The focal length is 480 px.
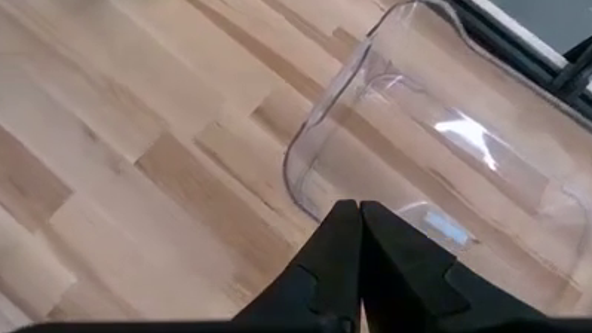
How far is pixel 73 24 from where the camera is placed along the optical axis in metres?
0.413

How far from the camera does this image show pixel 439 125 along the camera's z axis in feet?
1.343

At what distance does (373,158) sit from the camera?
0.402 m

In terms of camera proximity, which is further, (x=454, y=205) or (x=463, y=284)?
(x=454, y=205)

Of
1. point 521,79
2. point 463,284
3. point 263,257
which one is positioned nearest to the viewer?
point 463,284

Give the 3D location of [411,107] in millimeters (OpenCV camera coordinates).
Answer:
(100, -51, 411)

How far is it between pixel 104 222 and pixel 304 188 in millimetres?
158

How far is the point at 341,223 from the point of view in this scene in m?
0.092

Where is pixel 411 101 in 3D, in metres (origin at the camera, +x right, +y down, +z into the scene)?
(0.101, -0.056, 0.412)

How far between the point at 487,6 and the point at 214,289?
0.343 metres

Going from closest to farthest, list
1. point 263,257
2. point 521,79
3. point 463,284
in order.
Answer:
point 463,284, point 263,257, point 521,79

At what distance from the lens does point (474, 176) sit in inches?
15.83

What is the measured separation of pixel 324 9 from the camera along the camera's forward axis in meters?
0.424

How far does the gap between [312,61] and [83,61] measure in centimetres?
19.2

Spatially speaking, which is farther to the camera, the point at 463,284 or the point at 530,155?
the point at 530,155

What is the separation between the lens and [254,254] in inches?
15.13

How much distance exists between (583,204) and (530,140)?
6.9 cm

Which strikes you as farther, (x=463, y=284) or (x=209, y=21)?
(x=209, y=21)

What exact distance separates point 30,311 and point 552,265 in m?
0.407

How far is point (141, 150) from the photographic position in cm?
39.6

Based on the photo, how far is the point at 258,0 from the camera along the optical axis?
42.4cm

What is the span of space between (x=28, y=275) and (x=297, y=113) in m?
0.240

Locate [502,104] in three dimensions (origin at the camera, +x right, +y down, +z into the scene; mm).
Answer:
(182, -54, 414)
